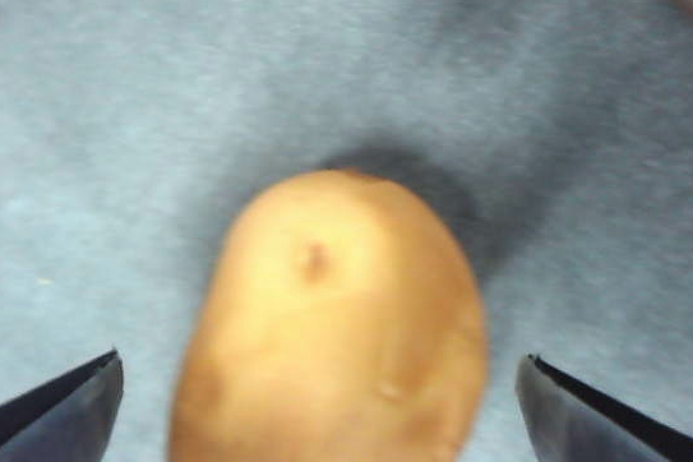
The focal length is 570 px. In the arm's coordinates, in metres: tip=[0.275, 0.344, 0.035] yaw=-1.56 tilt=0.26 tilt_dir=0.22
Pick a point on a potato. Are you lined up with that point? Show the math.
Potato: at (327, 360)
Going straight down, the gripper lands at: (330, 366)
Error right in the picture ≈ 0.001 m
Error up in the picture ≈ 0.012 m
Picture right, in the arm's axes = (cos(yaw), sin(yaw)) = (cos(-1.56), sin(-1.56)) = (0.011, -1.000)
Picture up, in the arm's axes = (-sin(yaw), cos(yaw)) = (1.000, 0.011)
Move = error right × picture right + error up × picture up = 0.001 × (0.011, -1.000) + 0.012 × (1.000, 0.011) = (0.012, -0.001) m
Goal = tip + move = (0.275, 0.344) + (0.012, -0.001) = (0.287, 0.343) m
Length of the move = √(0.012² + (-0.001)²) = 0.012 m
Lined up (within 0.02 m)? 0.012 < 0.02, so yes
